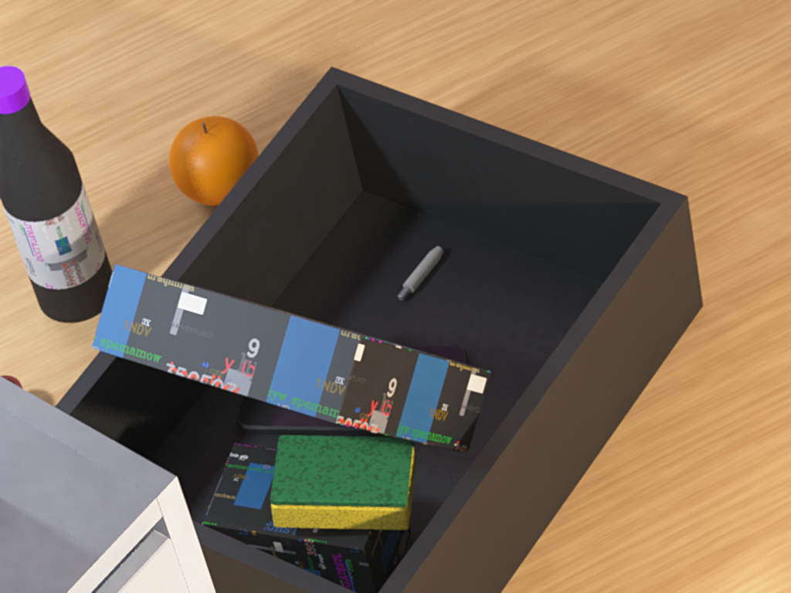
Measured from the camera, the sponge at (343, 482) is 2.38 m away.
The Euclidean distance from the bottle at (49, 210) to the plug at (421, 272) measures 0.28 m.
The plug at (421, 272) sits 2.63 m from the camera.
The distance between the lens and the box at (291, 360) is 2.29 m.
